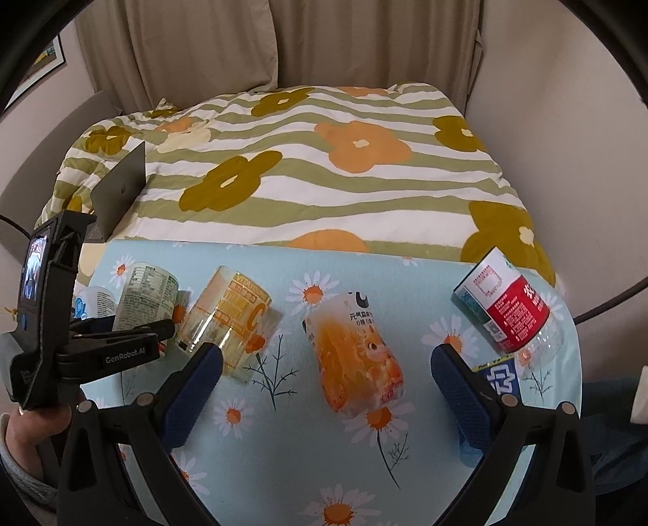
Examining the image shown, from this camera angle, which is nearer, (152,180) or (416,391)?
(416,391)

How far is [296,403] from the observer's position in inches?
7.74

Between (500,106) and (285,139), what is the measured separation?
2.977 feet

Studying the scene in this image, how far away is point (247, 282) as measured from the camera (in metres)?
0.195

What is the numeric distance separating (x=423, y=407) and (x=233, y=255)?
0.256 meters

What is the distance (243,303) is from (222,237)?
36.4 centimetres

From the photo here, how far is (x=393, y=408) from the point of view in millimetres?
190

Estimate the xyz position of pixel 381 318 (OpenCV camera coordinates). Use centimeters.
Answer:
(5.5, 4.1, 23.3)

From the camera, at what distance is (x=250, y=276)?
26.1 cm

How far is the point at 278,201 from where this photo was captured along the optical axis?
53.6 cm

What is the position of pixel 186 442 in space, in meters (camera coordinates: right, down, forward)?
(-0.134, 0.163, 0.173)

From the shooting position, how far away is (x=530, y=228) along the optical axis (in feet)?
1.185

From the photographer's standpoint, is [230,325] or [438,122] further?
[438,122]

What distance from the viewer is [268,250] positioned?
0.279m

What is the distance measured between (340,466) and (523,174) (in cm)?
99.7

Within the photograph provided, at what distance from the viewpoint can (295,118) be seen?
70.7cm

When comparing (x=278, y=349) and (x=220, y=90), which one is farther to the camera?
(x=220, y=90)
